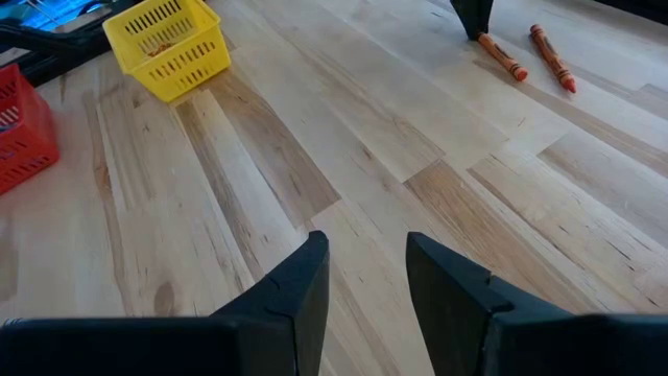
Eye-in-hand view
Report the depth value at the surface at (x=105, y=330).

3.4 centimetres

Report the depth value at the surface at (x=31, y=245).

31.3 centimetres

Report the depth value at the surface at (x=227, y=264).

25.7 centimetres

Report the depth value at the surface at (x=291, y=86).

36.0 centimetres

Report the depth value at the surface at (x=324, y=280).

8.5 centimetres

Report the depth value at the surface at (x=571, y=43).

30.8 centimetres

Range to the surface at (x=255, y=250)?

25.9 centimetres

